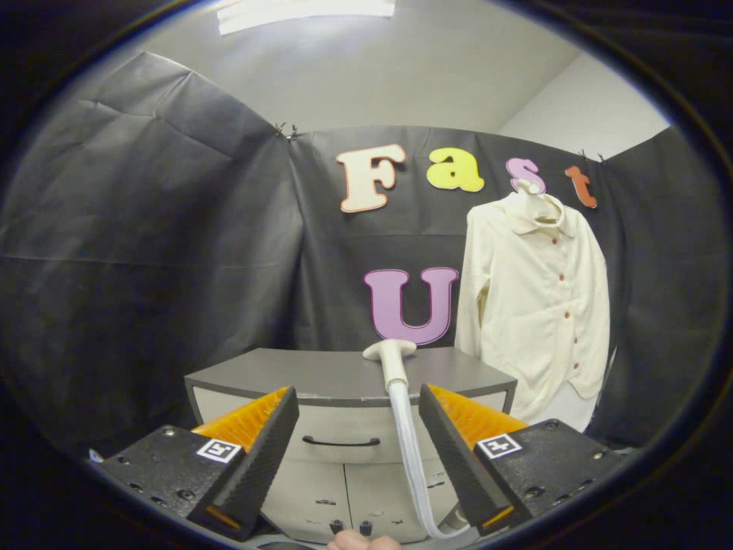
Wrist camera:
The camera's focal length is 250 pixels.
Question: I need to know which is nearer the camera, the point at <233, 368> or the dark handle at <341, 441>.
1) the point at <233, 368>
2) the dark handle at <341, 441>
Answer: 2)

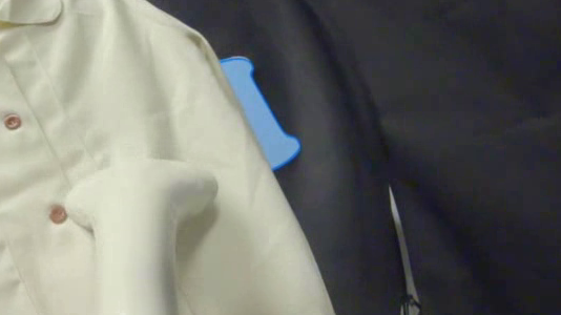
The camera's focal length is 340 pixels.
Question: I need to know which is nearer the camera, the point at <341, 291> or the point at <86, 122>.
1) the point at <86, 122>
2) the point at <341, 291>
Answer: 1)

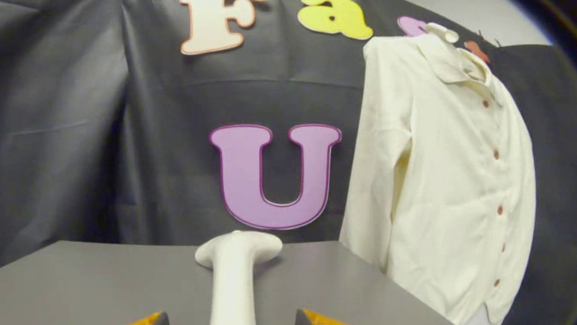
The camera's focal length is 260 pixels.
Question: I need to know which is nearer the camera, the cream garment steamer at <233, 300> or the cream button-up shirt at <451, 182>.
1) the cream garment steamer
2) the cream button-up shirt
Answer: 1)

